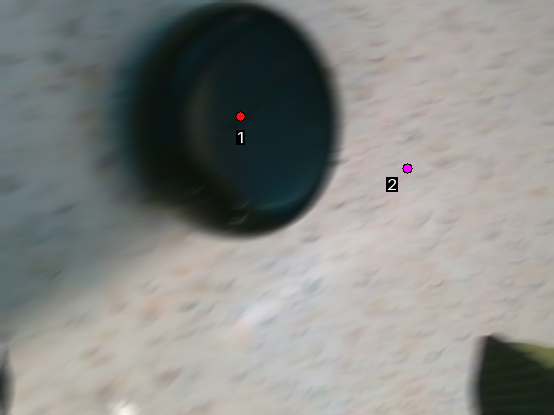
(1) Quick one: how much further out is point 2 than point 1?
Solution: With point 1 set to zero depth, point 2 sits at 7.1 centimetres.
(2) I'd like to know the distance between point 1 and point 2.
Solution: Going straight from point 1 to point 2 covers 8.5 centimetres.
